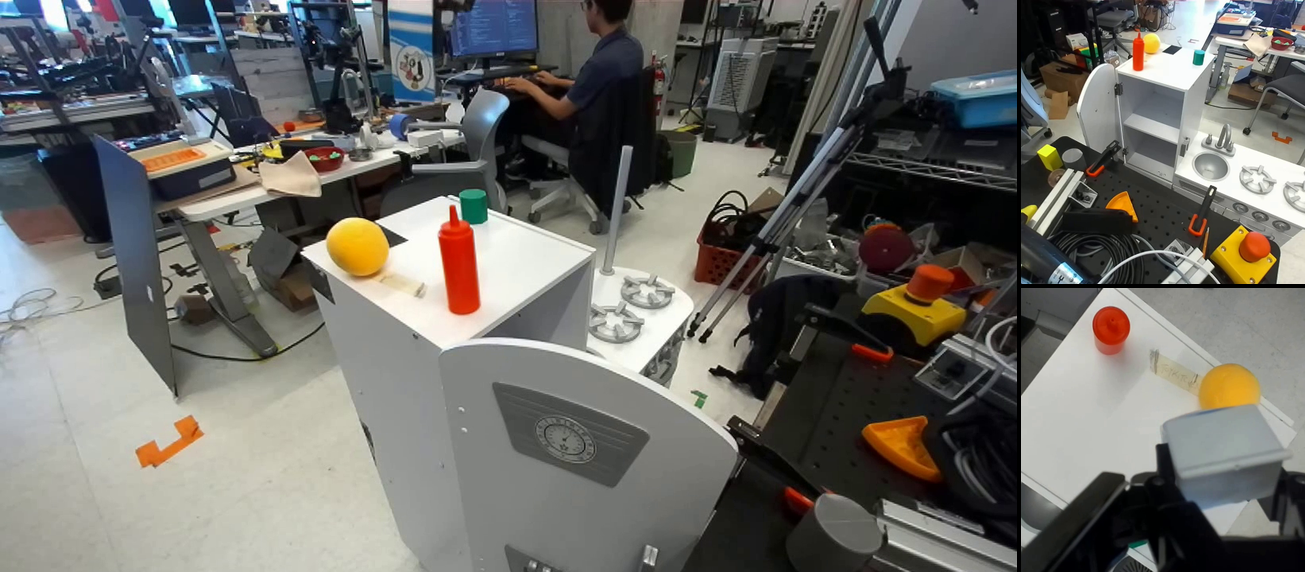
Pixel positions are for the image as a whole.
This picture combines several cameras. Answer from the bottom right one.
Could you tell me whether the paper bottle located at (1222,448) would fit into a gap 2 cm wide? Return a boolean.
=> False
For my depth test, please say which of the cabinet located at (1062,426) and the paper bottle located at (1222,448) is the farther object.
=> The cabinet.
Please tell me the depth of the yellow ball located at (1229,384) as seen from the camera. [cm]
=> 34 cm.
